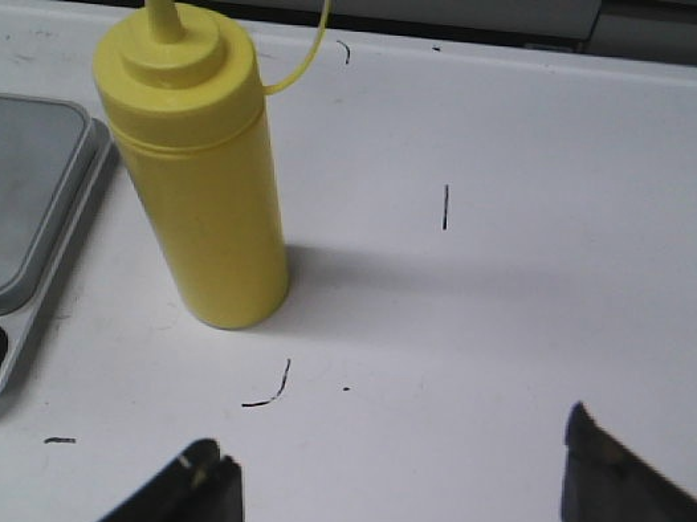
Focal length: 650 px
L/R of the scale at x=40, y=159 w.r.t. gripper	left
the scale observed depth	15.0 inches
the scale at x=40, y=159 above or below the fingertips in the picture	above
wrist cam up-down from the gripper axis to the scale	up by 0.6 inches
